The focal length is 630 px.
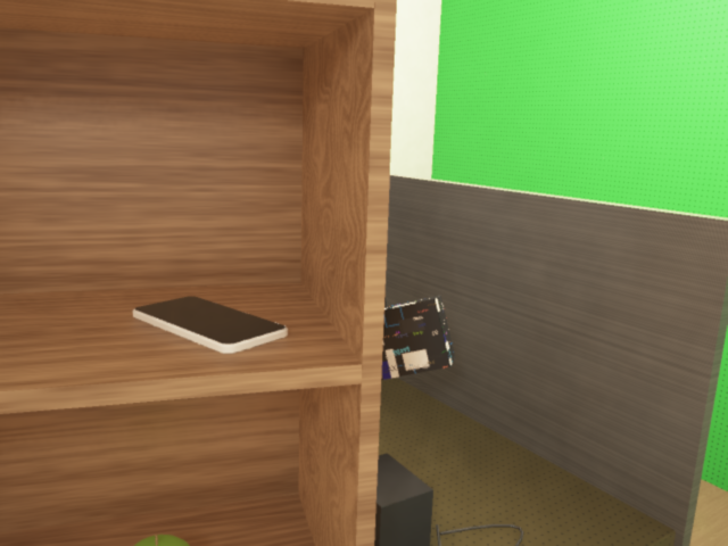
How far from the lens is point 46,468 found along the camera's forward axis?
0.71m

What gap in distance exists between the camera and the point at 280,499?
0.79 meters

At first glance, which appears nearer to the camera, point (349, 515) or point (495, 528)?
point (349, 515)

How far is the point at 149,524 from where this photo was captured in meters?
0.74

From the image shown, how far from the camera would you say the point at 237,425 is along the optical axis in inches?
30.05

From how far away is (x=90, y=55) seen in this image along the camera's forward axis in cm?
63.0

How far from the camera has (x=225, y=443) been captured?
76.4 cm

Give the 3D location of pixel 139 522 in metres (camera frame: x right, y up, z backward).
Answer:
(-0.264, -0.293, -0.740)

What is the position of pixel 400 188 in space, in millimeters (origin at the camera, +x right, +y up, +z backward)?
(69, 157, -1169)

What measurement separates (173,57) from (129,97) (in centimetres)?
6.1

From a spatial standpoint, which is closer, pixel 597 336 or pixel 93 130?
pixel 93 130

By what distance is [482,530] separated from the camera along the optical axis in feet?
2.55

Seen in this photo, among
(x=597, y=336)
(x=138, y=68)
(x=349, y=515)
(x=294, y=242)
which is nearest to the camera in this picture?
(x=349, y=515)

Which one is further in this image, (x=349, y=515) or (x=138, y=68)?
(x=138, y=68)

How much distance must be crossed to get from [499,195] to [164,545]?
2.182 ft

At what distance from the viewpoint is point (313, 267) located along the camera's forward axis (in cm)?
67.0

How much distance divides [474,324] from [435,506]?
12.84 inches

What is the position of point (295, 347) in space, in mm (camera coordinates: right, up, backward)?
(-58, -63, -529)

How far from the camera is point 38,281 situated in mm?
664

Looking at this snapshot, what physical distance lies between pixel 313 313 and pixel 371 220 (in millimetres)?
184

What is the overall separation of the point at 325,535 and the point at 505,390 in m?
0.45

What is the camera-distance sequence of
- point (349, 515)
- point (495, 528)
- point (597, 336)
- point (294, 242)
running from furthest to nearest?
point (597, 336) → point (495, 528) → point (294, 242) → point (349, 515)

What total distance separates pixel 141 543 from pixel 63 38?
49.7cm
